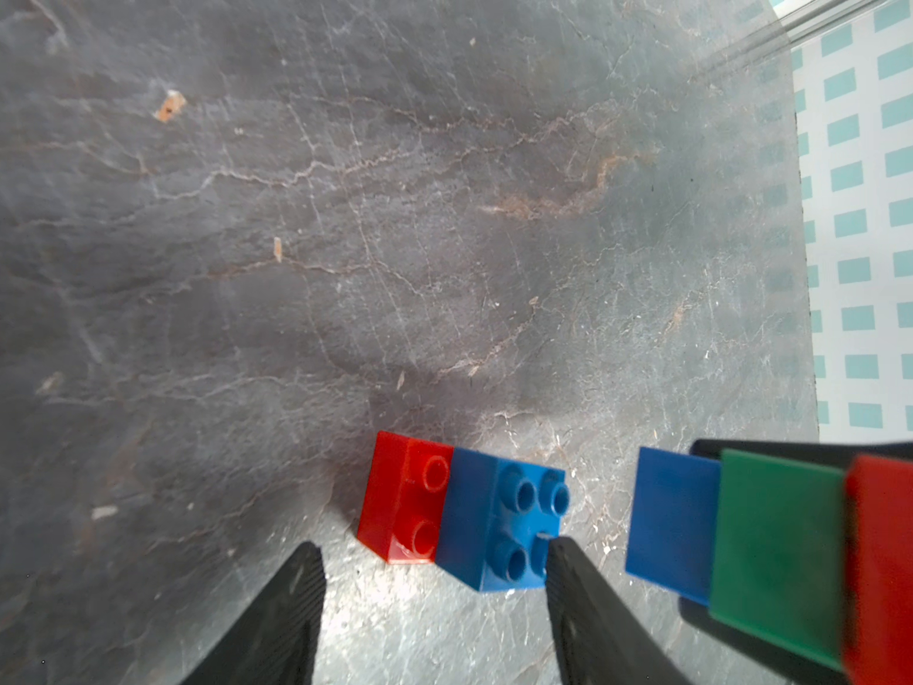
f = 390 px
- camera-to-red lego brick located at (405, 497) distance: 11.0 cm
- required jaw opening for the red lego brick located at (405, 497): 2.4 cm
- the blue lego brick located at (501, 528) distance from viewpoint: 10.5 cm
